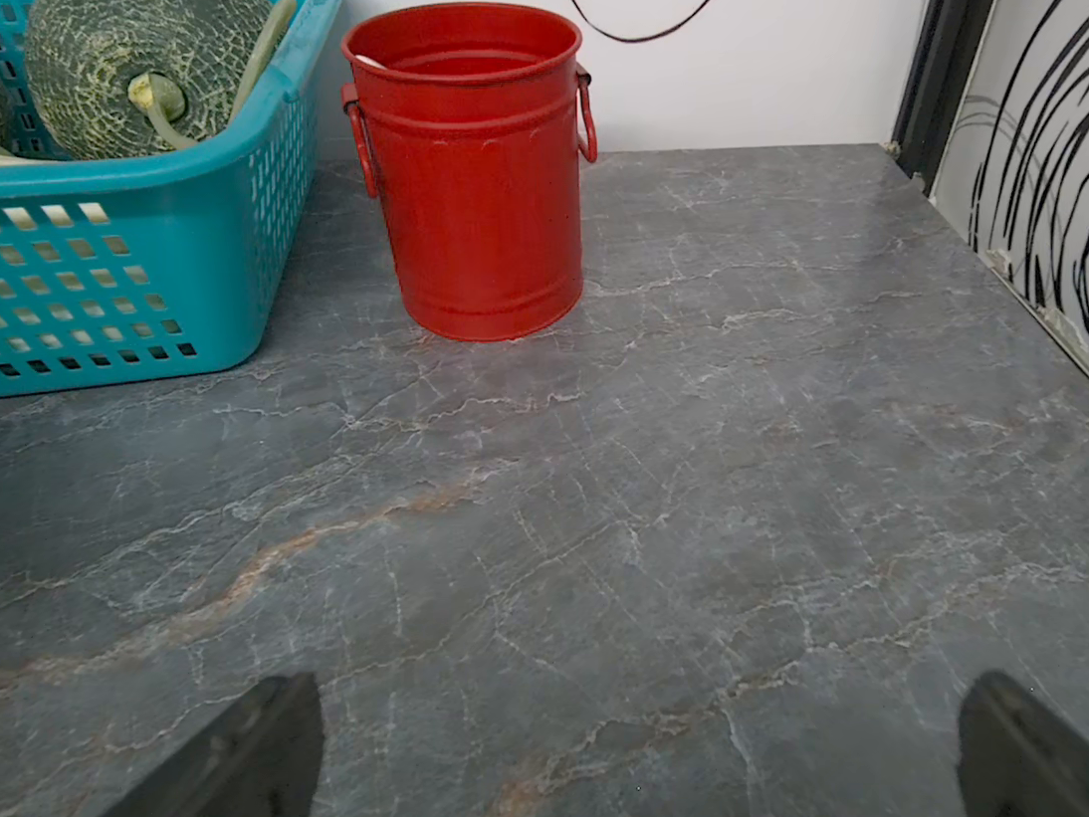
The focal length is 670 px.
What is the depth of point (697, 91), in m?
0.482
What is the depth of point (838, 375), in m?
0.302
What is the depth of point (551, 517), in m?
0.242
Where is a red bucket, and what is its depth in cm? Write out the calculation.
Position in the image: (472, 178)
Opposite edges: (458, 3), (490, 341)
Size in the image = sqrt((490 - 458)**2 + (341 - 3)**2) = 340 px
True size ~ 14.8 cm
Distance = focal length * true size / size in the image = 670 * 14.8 / 340 = 29.2 cm
